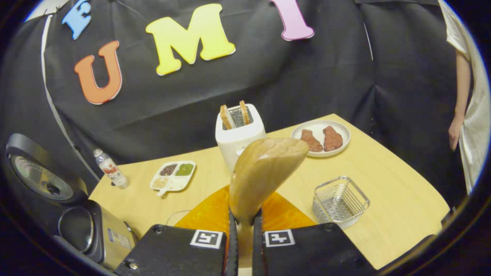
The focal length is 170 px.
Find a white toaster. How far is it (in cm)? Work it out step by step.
Location: (236, 138)
Endpoints: (218, 145), (263, 125)
Apparent span = √((263 - 218)² + (145 - 125)²) = 49 px
Physical span ≈ 12.0 cm
Depth = focal length × physical span / apparent span = 170 × 12.0 / 49 = 41.6 cm
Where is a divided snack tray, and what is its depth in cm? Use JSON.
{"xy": [169, 182], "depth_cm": 46.7}
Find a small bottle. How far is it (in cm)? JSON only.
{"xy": [108, 167], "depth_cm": 41.8}
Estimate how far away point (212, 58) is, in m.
0.64
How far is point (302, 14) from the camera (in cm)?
58.4
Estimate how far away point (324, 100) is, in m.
0.74
